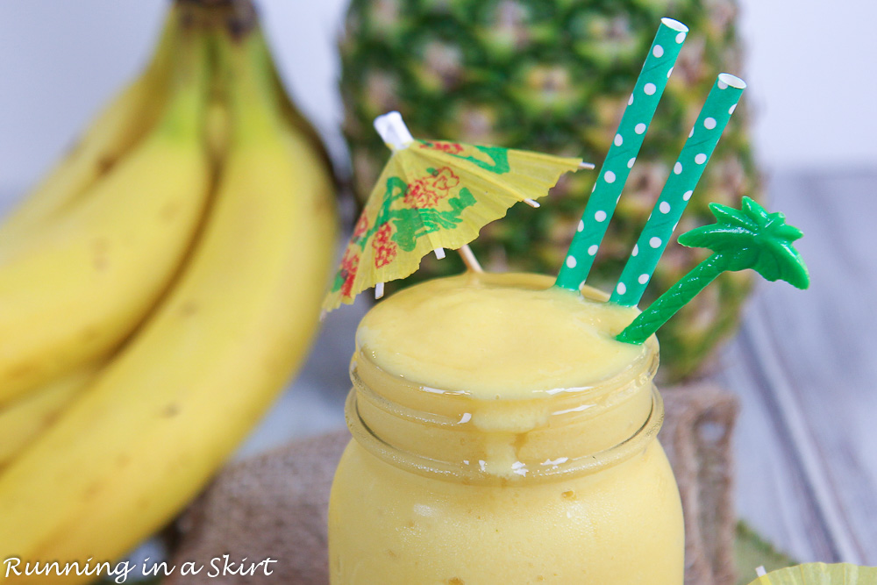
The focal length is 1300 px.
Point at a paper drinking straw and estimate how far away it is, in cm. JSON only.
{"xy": [621, 153], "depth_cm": 29.3}
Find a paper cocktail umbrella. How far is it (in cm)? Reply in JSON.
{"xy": [433, 204], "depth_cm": 29.8}
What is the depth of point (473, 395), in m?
0.27
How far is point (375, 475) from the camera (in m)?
0.30
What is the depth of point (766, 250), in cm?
26.0
